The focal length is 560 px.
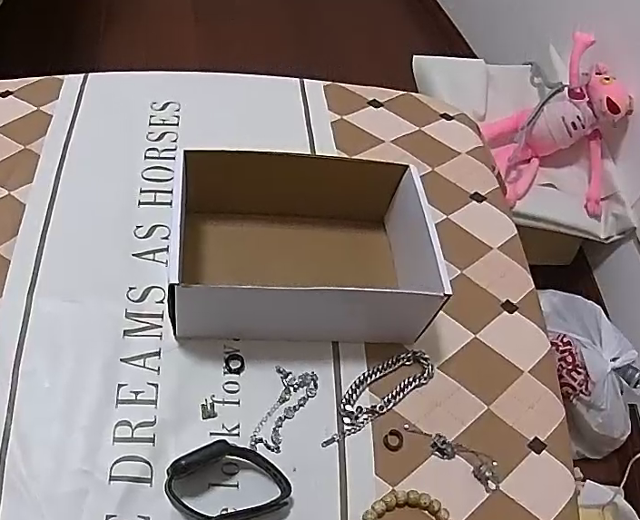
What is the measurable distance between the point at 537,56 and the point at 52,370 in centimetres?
121.4

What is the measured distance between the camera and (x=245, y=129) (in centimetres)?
51.8

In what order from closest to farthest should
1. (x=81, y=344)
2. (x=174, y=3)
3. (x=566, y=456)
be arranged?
(x=81, y=344)
(x=566, y=456)
(x=174, y=3)

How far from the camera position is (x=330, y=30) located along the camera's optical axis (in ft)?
4.99

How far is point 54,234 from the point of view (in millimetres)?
407

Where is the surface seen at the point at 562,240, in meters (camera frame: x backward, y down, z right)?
(-0.973, -0.056, 0.454)

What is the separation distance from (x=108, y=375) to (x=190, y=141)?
23.9 centimetres

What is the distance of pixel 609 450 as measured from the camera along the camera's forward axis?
0.86m

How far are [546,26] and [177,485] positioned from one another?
3.994ft

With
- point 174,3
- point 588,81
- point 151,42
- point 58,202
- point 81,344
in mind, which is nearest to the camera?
point 81,344

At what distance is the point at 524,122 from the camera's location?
1.01 metres

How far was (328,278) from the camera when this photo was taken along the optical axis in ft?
1.41

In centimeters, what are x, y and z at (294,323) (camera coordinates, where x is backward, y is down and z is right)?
(-37.3, 4.3, -1.7)

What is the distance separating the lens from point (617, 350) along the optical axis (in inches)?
32.30

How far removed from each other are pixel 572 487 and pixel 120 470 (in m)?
0.34

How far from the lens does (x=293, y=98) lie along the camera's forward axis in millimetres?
560

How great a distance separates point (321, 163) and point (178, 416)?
213 millimetres

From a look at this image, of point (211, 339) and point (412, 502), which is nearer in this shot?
point (412, 502)

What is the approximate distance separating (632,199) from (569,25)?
15.34 inches

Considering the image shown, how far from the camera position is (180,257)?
33.5cm

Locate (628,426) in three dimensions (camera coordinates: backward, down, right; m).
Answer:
(-0.843, 0.248, 0.559)

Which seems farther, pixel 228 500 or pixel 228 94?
pixel 228 94

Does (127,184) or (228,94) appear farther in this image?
(228,94)
